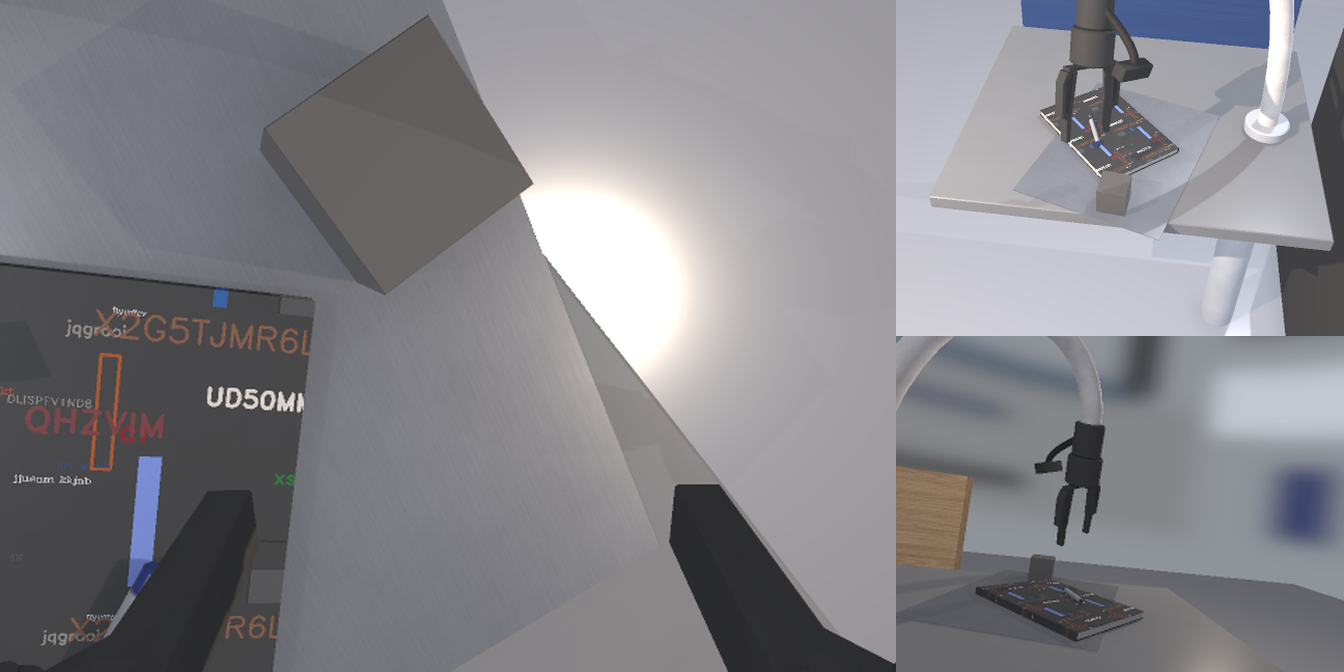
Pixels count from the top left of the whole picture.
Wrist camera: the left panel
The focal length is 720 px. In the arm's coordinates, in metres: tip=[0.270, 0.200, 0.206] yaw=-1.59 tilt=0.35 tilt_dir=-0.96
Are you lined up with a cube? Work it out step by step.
Cube: at (395, 159)
Where the gripper would land: (372, 398)
Gap right in the picture ≈ 0.000 m
Gap up in the picture ≈ 0.076 m
Picture right, in the arm's axes = (cos(yaw), sin(yaw)) = (cos(-1.59), sin(-1.59)) = (-0.019, -1.000)
Picture up, in the arm's axes = (-sin(yaw), cos(yaw)) = (1.000, -0.019)
Move = gap right × picture right + gap up × picture up = 0.000 × (-0.019, -1.000) + 0.076 × (1.000, -0.019) = (0.076, -0.001) m
New position = tip + move = (0.270, 0.200) + (0.076, -0.001) = (0.346, 0.199) m
Distance to move = √(0.076² + (-0.001)²) = 0.076 m
Lined up (within 0.02 m)? 0.076 ≥ 0.02, so no
